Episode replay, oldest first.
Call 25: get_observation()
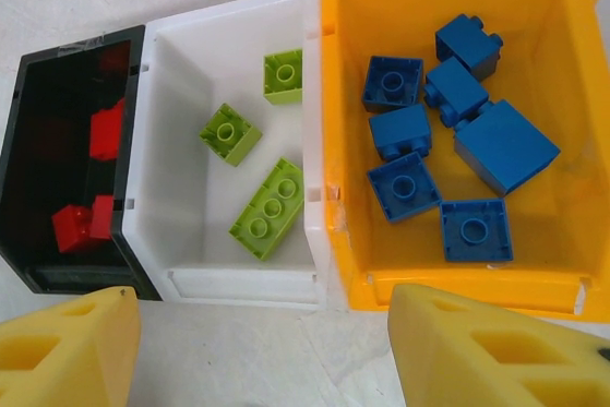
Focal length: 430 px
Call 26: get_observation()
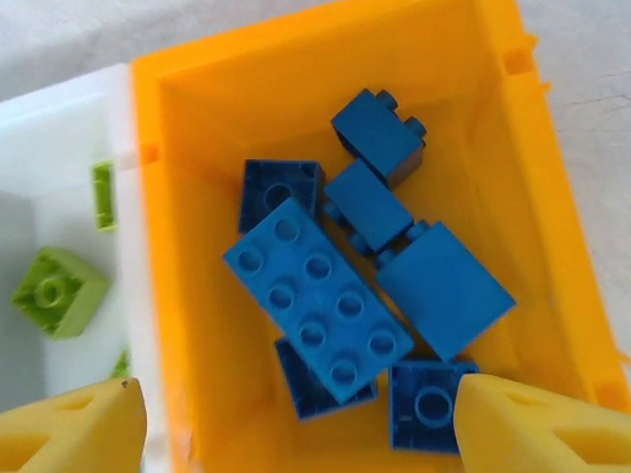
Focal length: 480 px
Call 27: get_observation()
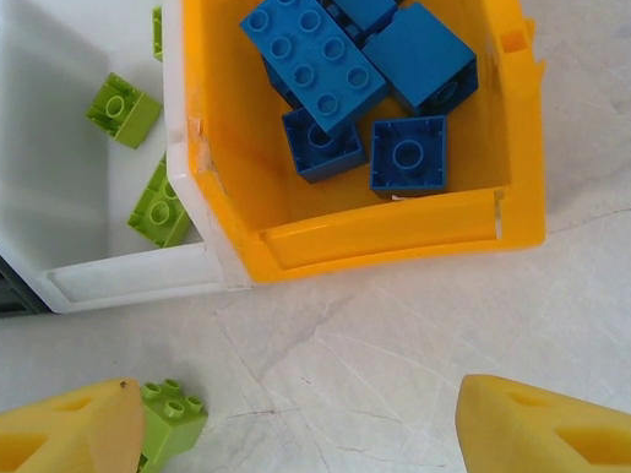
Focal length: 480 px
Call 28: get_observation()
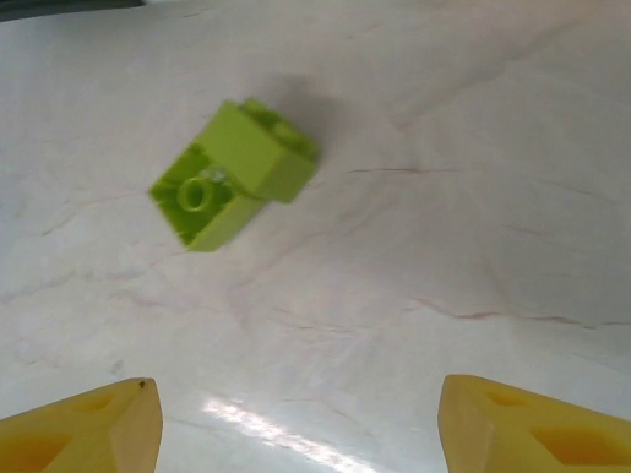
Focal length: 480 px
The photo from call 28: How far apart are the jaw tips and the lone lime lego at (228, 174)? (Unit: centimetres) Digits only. 9.5
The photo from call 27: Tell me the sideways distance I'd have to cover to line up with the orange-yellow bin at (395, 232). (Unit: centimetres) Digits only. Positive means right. +3.9
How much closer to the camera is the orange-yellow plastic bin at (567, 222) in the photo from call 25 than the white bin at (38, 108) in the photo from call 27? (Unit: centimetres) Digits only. 5.1
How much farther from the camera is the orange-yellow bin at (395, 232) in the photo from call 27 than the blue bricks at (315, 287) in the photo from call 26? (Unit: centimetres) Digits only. 2.7
